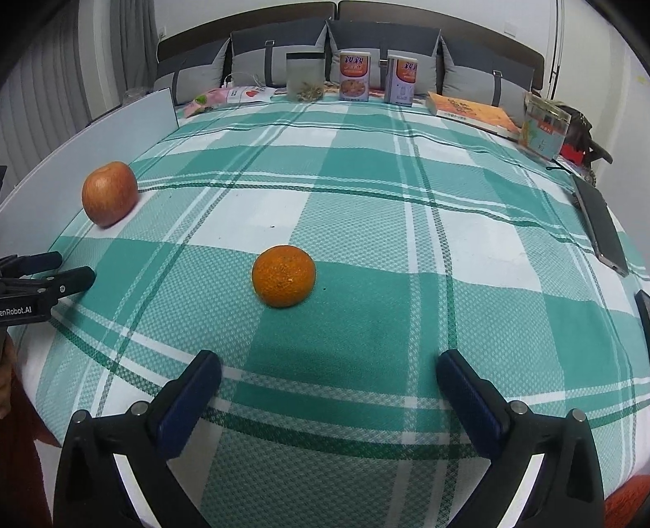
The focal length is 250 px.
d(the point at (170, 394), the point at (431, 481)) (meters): 0.105
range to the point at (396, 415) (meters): 0.089
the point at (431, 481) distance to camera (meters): 0.067
